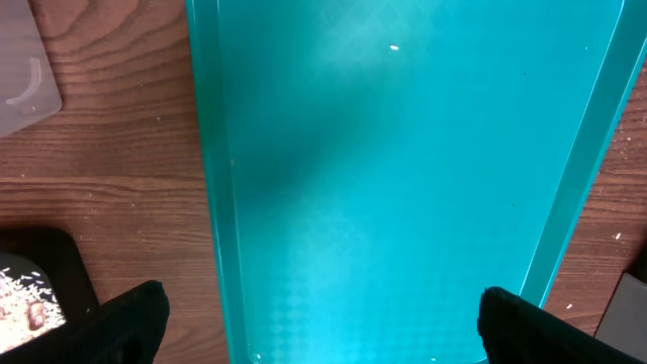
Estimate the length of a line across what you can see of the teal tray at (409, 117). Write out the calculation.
Actual size ≈ 30.1 cm
Edges: (207, 182), (591, 182)
Size in pixels = 591 − 207 = 384 px
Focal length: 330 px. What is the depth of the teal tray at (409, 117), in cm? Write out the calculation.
Depth = focal length × actual size / size in pixels = 330 × 30.1 / 384 = 25.9 cm
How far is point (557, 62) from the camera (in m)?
0.234
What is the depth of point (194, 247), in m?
0.280
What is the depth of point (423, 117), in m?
0.245
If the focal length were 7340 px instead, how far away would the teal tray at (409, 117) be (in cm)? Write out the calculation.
Depth = focal length × actual size / size in pixels = 7340 × 30.1 / 384 = 575.3 cm
